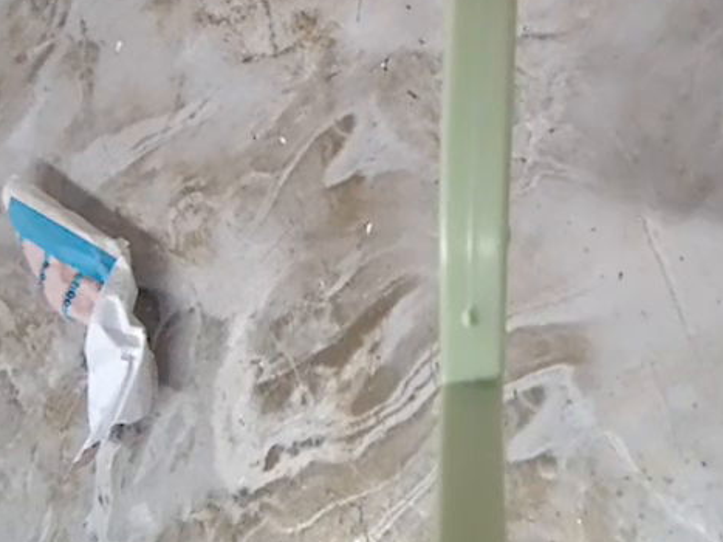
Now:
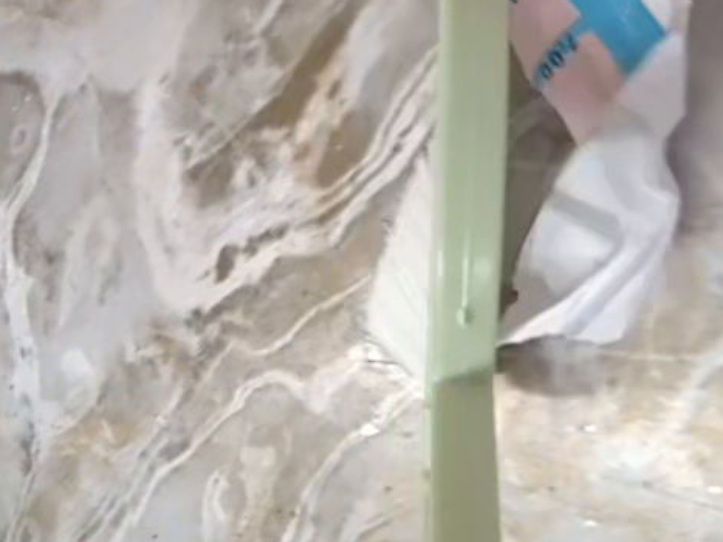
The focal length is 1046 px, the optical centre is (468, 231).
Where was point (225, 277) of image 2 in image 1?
[270, 468]
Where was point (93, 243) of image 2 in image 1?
[175, 425]
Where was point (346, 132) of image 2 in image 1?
[377, 379]
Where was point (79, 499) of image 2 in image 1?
out of view
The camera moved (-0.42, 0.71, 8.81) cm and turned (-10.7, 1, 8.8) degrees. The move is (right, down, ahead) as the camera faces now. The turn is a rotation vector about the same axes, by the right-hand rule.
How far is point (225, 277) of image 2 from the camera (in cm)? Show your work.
Match in image 1: (270, 468)
Lens distortion: small, but non-square pixels can throw off triangulation
Estimated depth ≈ 24.2 cm
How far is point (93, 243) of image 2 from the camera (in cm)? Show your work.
Match in image 1: (175, 425)
Lens distortion: small, but non-square pixels can throw off triangulation
Estimated depth ≈ 25.8 cm
